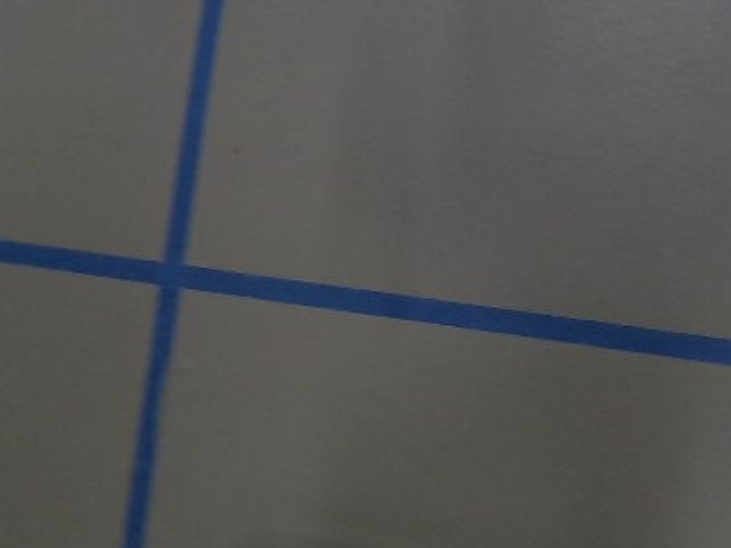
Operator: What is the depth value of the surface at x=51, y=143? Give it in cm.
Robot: approximately 39.3 cm
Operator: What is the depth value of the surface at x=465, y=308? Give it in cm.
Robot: approximately 33.8 cm
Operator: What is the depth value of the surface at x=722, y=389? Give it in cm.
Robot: approximately 31.0 cm
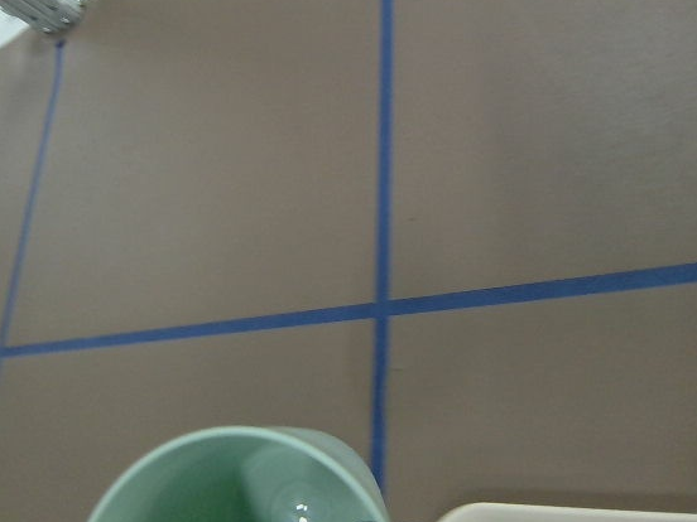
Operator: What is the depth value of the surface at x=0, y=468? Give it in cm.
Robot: approximately 47.7 cm
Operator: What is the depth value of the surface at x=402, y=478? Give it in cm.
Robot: approximately 33.2 cm
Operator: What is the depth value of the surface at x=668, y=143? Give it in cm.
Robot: approximately 31.6 cm
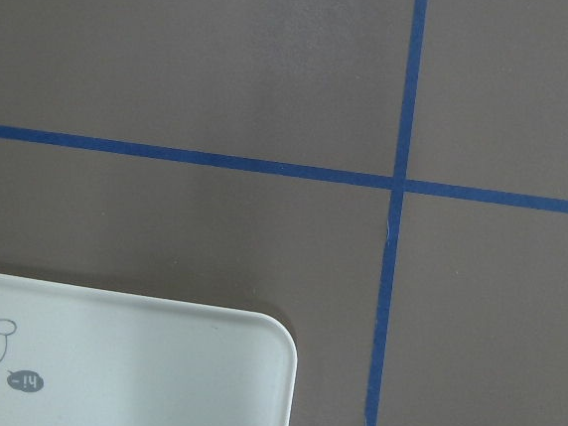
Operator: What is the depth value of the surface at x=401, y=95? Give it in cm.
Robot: approximately 37.0 cm
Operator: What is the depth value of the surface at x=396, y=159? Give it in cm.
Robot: approximately 36.7 cm
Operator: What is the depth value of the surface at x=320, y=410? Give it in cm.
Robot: approximately 35.3 cm
